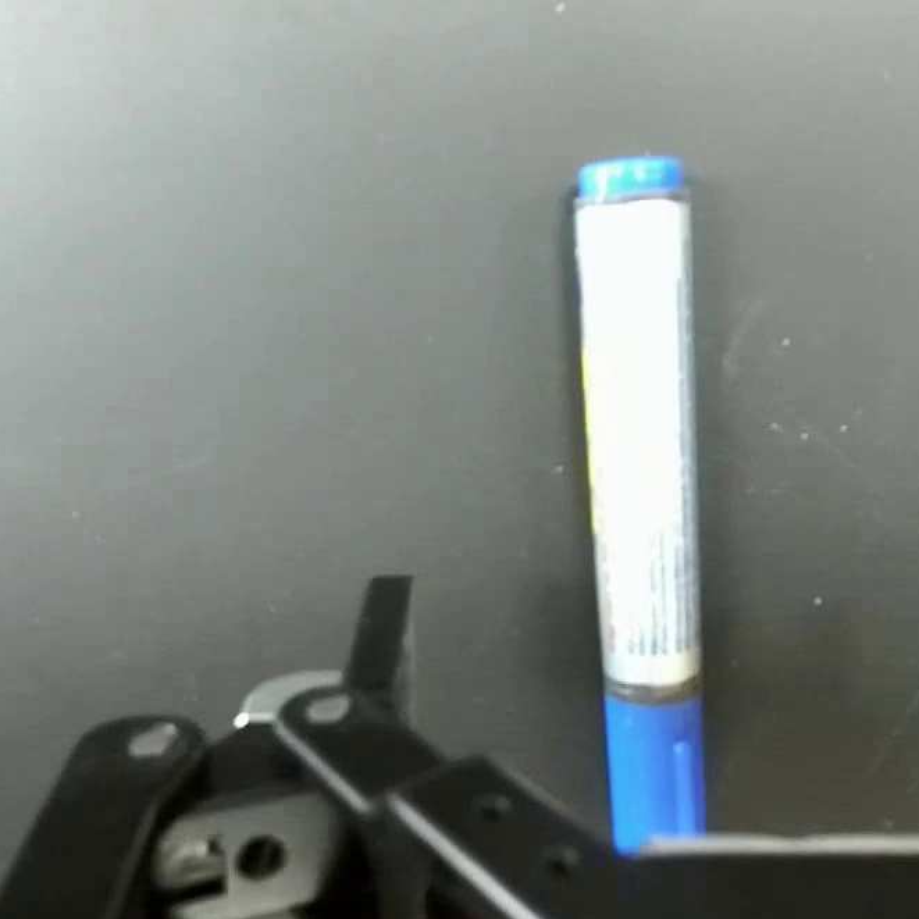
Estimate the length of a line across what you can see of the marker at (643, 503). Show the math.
Actual span ≈ 1.9 cm
Endpoints: (589, 505), (696, 503)
Span in pixels = √((696 - 589)² + (505 - 503)²) = 107 px
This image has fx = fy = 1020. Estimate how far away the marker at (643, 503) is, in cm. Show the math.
Distance = focal length · actual span / span in pixels = 1020 · 1.9 / 107 = 18.1 cm
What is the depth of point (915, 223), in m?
0.179
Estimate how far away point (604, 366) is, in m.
0.176
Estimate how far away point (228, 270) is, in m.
0.185
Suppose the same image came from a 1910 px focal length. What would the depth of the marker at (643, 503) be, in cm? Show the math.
Distance = focal length · actual span / span in pixels = 1910 · 1.9 / 107 = 33.9 cm
